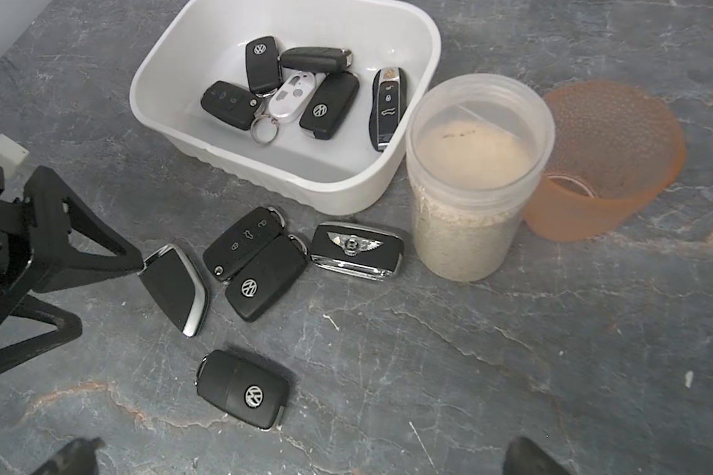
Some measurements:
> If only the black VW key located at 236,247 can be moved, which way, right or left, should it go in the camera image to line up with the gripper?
right
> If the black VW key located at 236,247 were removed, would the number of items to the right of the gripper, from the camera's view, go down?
no
